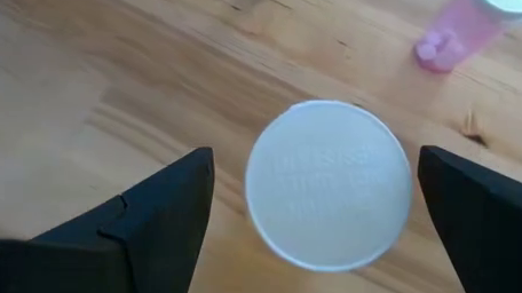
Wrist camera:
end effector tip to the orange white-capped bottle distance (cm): 1.6
